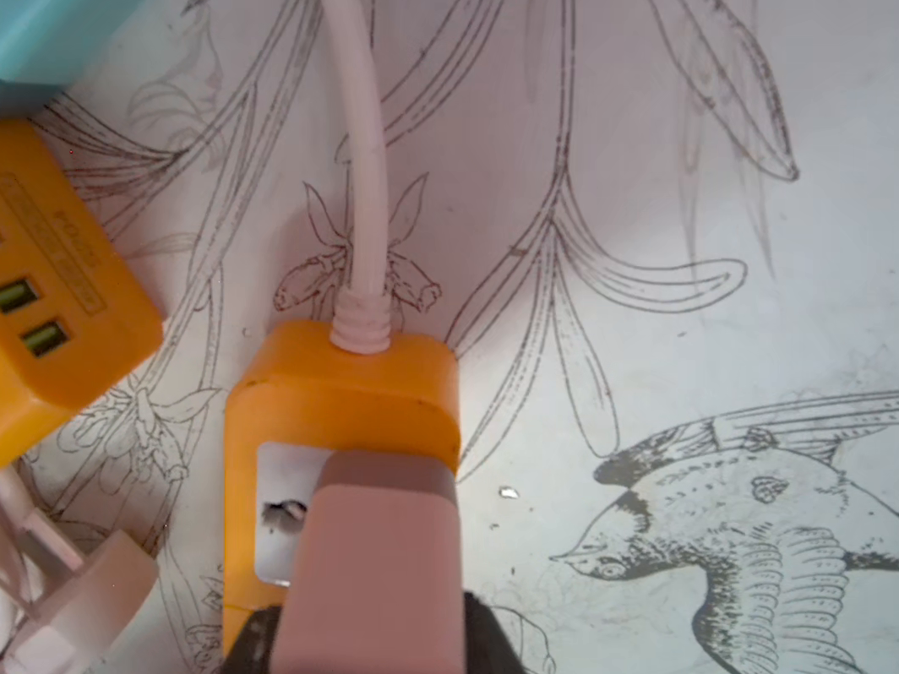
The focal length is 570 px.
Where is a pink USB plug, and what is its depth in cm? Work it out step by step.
Pixel: (366, 670)
Edge pixels: (275, 642), (465, 642)
Apparent size = 465 - 275 = 190 px
True size ≈ 2.5 cm
Distance = focal length × true size / apparent size = 570 × 2.5 / 190 = 7.5 cm
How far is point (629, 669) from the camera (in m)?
0.159
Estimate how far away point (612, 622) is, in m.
0.155
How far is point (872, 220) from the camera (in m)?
0.119
